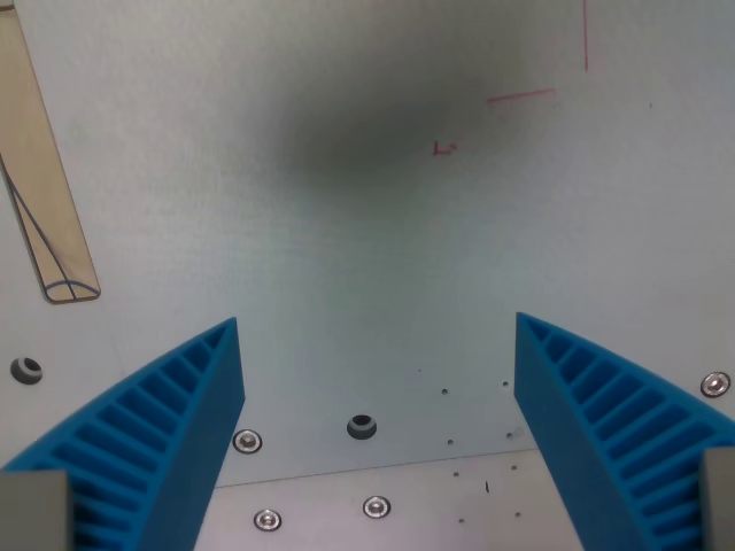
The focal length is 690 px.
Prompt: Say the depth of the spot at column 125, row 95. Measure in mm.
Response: 343 millimetres.

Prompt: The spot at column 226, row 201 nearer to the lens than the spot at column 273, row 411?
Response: Yes.

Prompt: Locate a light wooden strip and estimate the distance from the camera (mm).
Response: column 47, row 195, 363 millimetres

